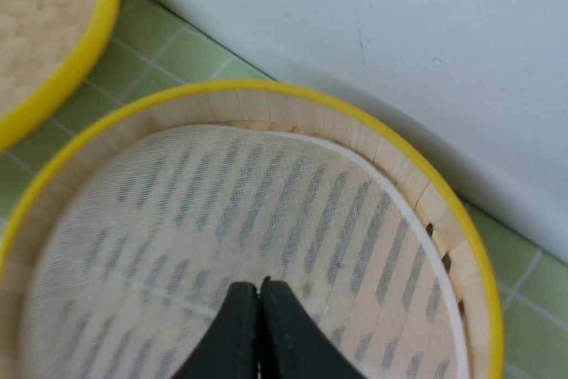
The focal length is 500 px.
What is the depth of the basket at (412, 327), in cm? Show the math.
Actual size ≈ 23.8 cm
Edges: (6, 229), (475, 229)
Size in the image = 475 - 6 = 469 px
Depth = focal length × actual size / size in the image = 500 × 23.8 / 469 = 25.4 cm
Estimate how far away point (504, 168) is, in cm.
25.9
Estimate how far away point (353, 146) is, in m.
0.30
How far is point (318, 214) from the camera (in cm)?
28.8
